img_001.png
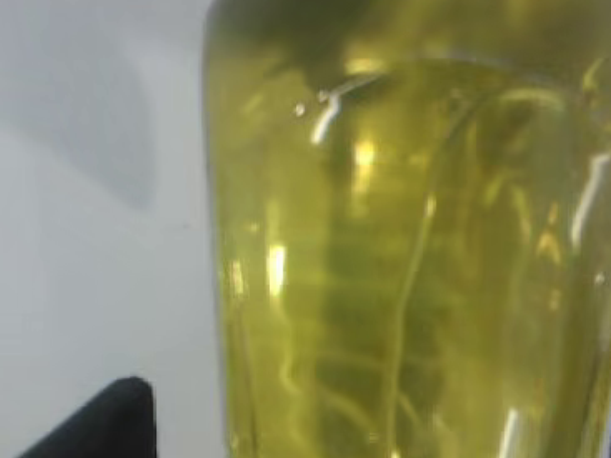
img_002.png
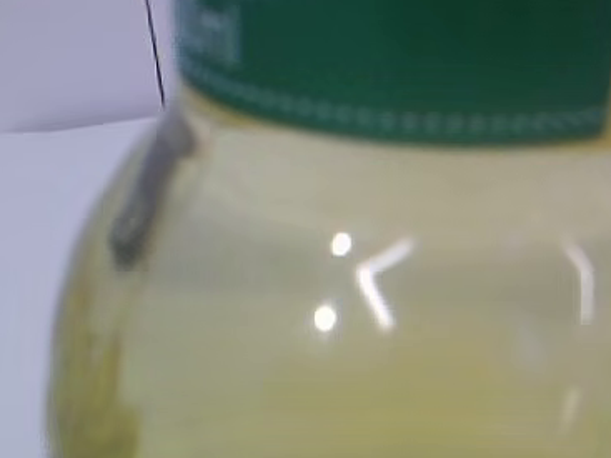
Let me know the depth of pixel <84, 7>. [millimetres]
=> About 875 millimeters
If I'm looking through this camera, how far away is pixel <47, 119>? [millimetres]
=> About 916 millimeters
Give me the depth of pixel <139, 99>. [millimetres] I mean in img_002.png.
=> About 929 millimeters
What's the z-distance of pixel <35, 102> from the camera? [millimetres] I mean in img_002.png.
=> About 906 millimeters
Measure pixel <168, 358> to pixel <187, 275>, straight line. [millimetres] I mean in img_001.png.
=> About 22 millimeters
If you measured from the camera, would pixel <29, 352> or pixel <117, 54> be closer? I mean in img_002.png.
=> Pixel <29, 352>
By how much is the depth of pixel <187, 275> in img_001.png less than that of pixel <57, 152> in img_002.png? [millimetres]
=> 692 millimeters
